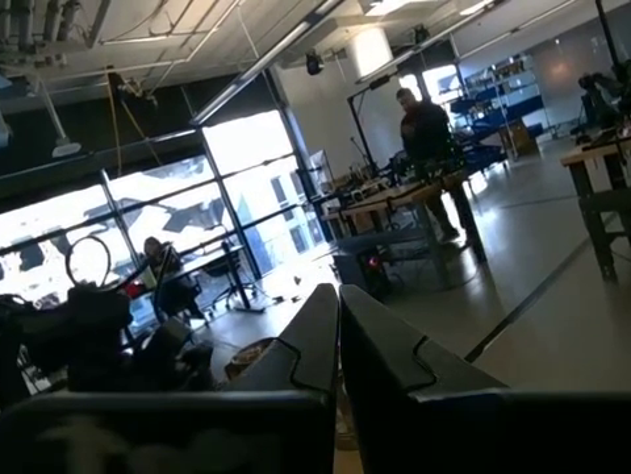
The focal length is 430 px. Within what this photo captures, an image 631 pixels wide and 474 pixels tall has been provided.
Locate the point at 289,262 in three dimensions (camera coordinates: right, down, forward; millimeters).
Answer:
(-315, 308, 5187)

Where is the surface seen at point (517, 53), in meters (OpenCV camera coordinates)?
(2.360, -2.149, 5.019)

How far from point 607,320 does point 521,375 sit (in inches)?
24.44

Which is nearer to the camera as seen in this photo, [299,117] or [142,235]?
[142,235]

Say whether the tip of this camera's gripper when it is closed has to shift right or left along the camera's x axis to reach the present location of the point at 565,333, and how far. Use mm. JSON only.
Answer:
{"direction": "right", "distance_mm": 1324}

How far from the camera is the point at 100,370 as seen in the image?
0.483 metres

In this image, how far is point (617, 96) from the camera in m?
2.545

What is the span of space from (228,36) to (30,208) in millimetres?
2480

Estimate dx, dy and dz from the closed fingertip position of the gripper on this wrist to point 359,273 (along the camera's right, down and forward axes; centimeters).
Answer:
(36.7, 29.2, 359.2)

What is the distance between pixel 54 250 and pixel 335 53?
3.754 meters

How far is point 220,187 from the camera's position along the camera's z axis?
16.052ft

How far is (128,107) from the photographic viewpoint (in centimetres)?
448.3

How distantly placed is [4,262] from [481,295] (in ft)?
13.422

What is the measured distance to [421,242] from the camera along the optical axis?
11.811ft

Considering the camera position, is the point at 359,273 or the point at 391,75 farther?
the point at 391,75

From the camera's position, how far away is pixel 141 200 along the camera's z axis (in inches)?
175.21

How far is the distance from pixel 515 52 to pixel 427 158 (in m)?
2.480

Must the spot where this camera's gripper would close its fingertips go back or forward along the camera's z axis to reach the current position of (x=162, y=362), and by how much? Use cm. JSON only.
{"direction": "forward", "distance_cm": 39.5}

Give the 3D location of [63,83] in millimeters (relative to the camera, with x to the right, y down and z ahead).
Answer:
(-2262, -1376, 3738)

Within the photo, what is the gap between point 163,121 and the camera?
4.640 metres

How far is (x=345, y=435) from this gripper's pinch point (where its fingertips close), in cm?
41.1

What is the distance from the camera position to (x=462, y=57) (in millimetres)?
5186

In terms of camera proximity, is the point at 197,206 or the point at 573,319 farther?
the point at 197,206

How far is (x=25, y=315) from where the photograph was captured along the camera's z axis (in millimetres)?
563

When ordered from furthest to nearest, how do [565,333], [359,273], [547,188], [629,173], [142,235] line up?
[547,188] → [142,235] → [359,273] → [629,173] → [565,333]

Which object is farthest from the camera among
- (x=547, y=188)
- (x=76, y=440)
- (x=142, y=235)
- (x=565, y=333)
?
(x=547, y=188)

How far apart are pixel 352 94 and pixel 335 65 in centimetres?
42.0
